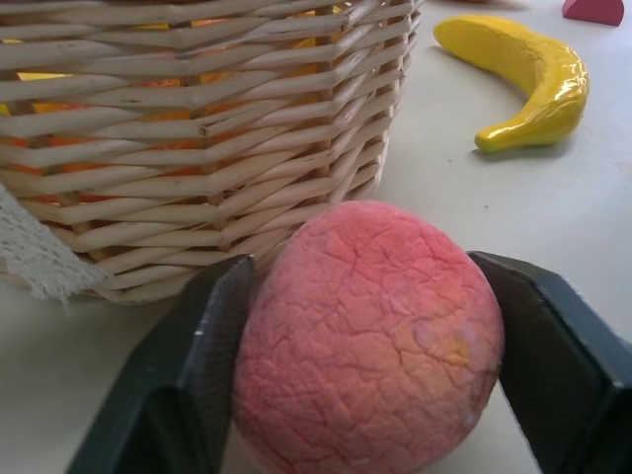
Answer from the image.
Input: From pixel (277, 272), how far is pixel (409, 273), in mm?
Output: 27 millimeters
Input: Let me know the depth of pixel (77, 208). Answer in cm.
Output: 9.6 centimeters
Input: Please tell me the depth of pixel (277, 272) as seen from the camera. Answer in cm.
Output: 8.2 centimeters
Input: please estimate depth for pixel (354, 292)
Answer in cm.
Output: 7.1 centimeters
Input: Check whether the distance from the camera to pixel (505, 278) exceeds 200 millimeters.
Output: no
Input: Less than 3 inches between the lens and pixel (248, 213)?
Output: no
